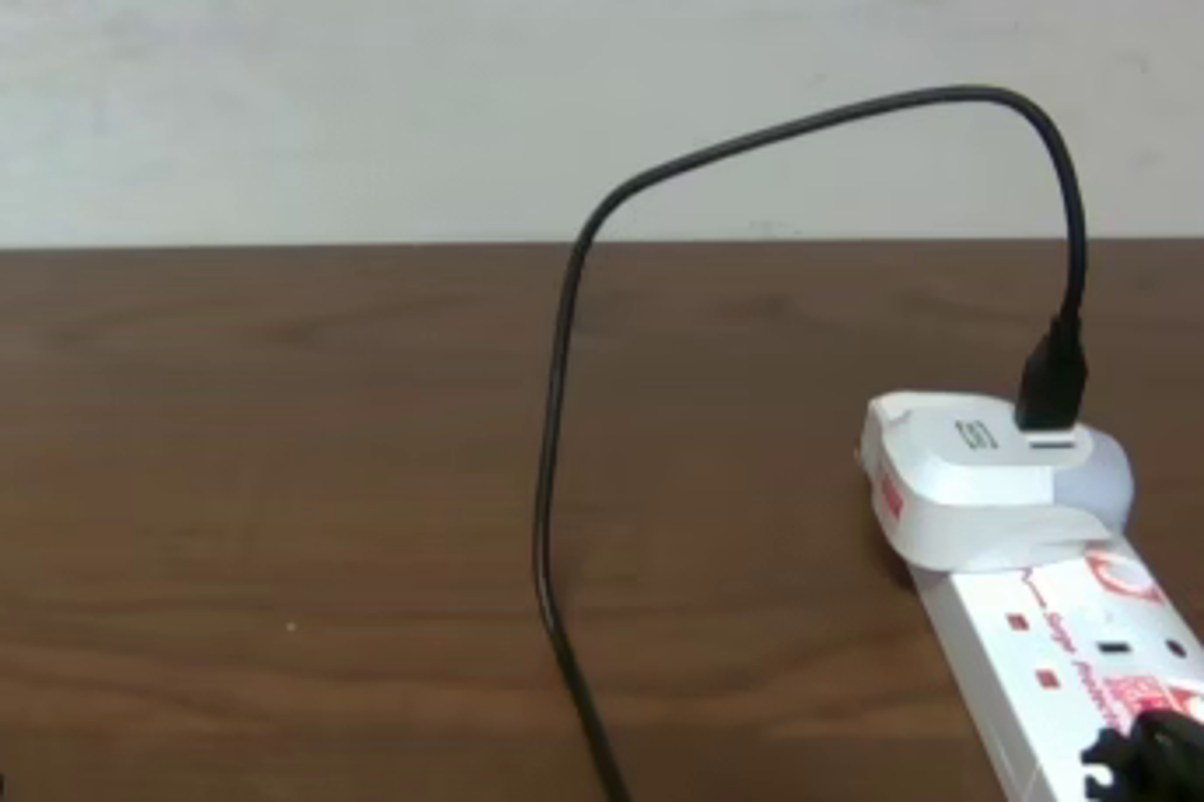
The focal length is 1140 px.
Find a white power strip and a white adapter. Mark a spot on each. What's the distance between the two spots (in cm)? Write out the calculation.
White power strip: pixel (1072, 649), depth: about 30.5 cm
White adapter: pixel (1002, 499), depth: about 32.2 cm
Difference in the image plane: about 4.1 cm
Depth difference = 32.2 - 30.5 = 1.7 cm
Total distance = sqrt(difference in the image plane^2 + depth difference^2) = sqrt(4.1^2 + 1.7^2) = 4.4 cm
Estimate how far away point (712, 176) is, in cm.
60.2
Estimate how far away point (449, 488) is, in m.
0.43
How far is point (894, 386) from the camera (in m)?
0.48
